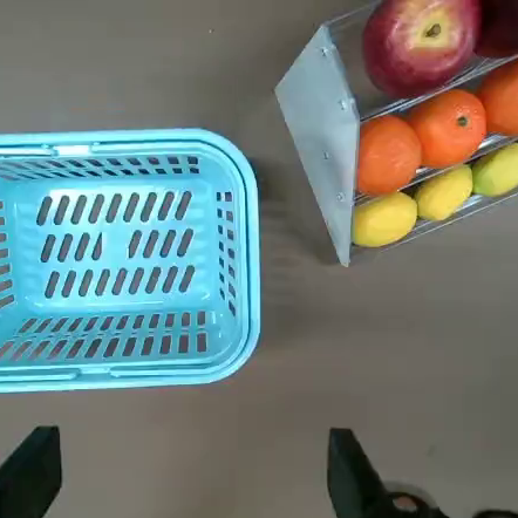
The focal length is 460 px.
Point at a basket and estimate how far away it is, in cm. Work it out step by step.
Location: (249, 252)
Edge pixels: (71, 132), (79, 390)
Apparent size = sqrt((79 - 71)**2 + (390 - 132)**2) = 258 px
Physical size ~ 23.4 cm
Distance from the camera = focal length * physical size / apparent size = 460 * 23.4 / 258 = 41.7 cm
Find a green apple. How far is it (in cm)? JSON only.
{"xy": [501, 168], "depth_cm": 54.1}
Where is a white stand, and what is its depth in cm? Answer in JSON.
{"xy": [318, 152], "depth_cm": 49.3}
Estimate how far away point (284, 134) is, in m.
0.568
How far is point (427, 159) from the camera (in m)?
0.450
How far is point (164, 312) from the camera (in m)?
0.582
